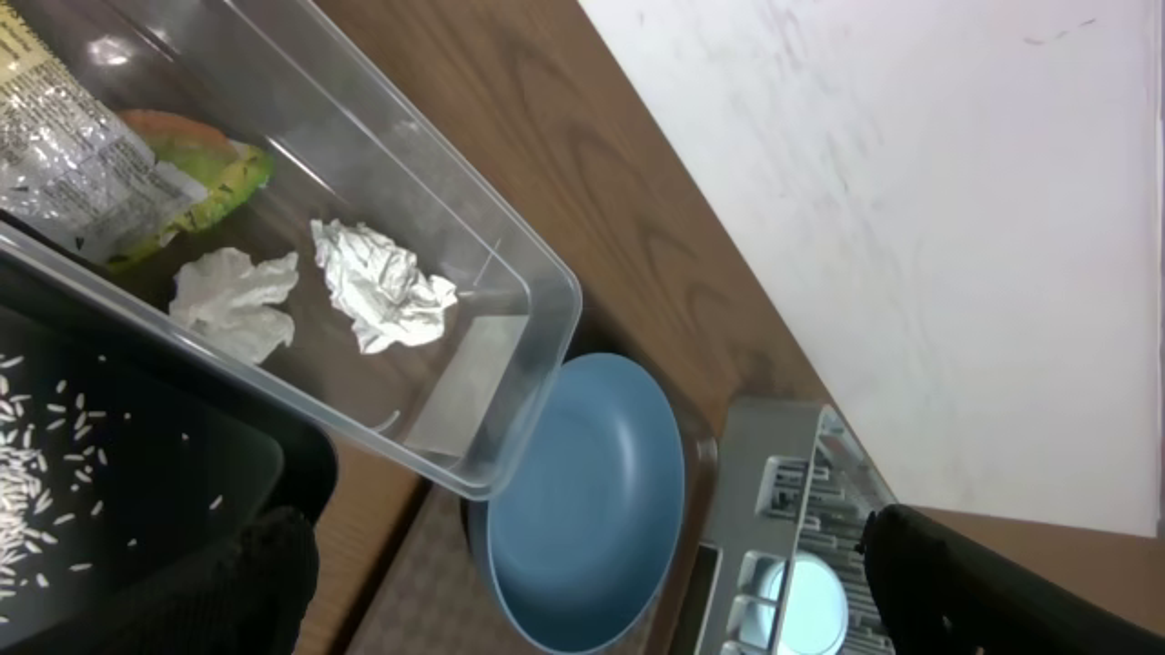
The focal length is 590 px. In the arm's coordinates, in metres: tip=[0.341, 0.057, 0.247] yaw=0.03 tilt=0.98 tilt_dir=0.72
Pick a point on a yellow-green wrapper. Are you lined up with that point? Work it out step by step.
Yellow-green wrapper: at (173, 173)
Spot straight below the gripper: (153, 437)
Offset right in the image: about -0.009 m (measured parallel to the ground, though from here the point appears right of the landing spot)
Offset up in the image: about 0.111 m
Image right, in the arm's axes = (cos(yaw), sin(yaw)) = (cos(0.03), sin(0.03)) = (1.000, 0.030)
Image up, in the arm's axes = (-sin(yaw), cos(yaw)) = (-0.030, 1.000)
Move = offset right * image right + offset up * image up = -0.009 * (1.000, 0.030) + 0.111 * (-0.030, 1.000) = (-0.012, 0.111) m
Goal = tip + move = (0.341, 0.057) + (-0.012, 0.111) = (0.329, 0.168) m
Length of the move = sqrt((-0.012)^2 + 0.111^2) = 0.112 m
Lined up (within 0.02 m)? 0.112 >= 0.02, so no
